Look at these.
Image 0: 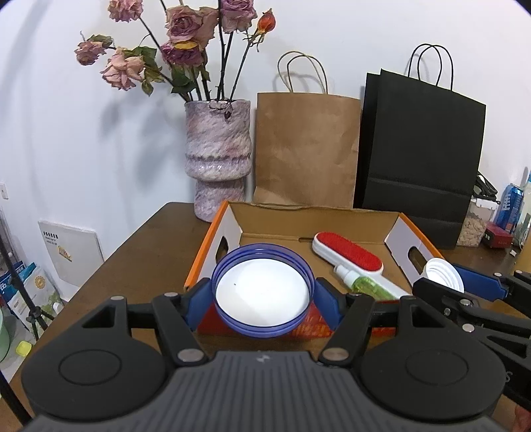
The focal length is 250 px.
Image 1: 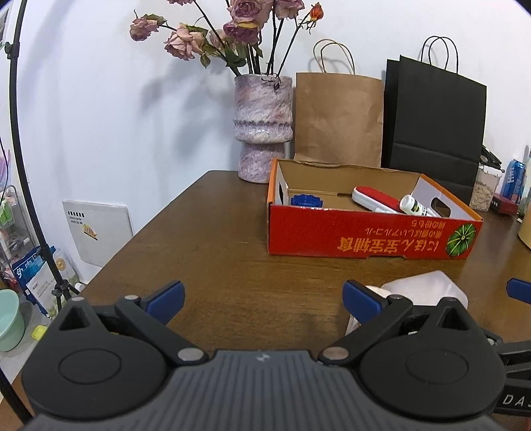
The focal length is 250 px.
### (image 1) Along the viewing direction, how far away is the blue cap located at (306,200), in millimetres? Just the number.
421

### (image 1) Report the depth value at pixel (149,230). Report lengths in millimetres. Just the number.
359

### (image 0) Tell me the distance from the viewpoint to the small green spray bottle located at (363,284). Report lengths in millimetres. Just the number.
301

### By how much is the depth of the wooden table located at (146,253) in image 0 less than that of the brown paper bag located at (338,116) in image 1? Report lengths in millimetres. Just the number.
105

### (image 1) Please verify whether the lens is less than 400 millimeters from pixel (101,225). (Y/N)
N

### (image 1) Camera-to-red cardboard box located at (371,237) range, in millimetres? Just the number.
285

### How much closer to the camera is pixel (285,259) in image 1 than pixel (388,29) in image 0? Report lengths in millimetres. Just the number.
54

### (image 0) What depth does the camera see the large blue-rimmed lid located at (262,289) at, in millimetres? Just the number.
152

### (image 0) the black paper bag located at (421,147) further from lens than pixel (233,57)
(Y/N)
N

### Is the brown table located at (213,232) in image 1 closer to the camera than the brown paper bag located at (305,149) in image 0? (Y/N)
Y

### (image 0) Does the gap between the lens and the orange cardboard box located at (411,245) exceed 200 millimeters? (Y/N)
Y

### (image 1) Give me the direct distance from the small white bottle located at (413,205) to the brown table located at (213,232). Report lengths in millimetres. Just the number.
319

